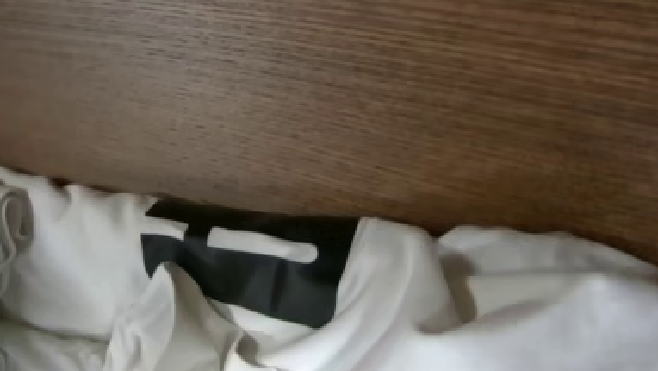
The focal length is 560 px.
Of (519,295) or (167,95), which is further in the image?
(167,95)

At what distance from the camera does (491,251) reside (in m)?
0.170

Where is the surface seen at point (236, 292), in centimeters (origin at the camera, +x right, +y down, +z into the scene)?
(-3.4, 3.9, 20.0)

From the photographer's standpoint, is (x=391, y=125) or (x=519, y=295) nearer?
(x=519, y=295)

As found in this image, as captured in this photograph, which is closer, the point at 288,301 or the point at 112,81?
the point at 288,301

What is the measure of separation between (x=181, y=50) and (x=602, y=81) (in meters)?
0.146

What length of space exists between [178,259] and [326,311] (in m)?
0.062

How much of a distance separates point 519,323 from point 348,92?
0.096 meters

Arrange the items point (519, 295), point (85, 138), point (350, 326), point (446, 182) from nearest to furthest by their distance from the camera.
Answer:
1. point (519, 295)
2. point (350, 326)
3. point (446, 182)
4. point (85, 138)

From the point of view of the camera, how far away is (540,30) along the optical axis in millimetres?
181

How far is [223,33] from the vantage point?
0.215m

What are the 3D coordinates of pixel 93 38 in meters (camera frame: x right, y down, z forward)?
(-0.103, -0.064, 0.236)

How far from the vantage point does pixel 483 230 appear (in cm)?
17.6

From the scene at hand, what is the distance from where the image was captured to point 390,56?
7.70 inches

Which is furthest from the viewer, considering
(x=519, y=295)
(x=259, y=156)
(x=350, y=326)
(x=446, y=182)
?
(x=259, y=156)

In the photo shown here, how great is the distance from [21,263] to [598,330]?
23.8 cm

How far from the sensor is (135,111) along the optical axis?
0.767 ft

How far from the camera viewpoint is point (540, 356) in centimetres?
14.4

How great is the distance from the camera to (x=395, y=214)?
0.666 ft

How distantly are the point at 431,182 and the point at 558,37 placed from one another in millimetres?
56

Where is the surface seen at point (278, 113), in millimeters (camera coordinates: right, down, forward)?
(-20, -27, 212)

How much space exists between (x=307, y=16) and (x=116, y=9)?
87 mm

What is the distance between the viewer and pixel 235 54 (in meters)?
0.214
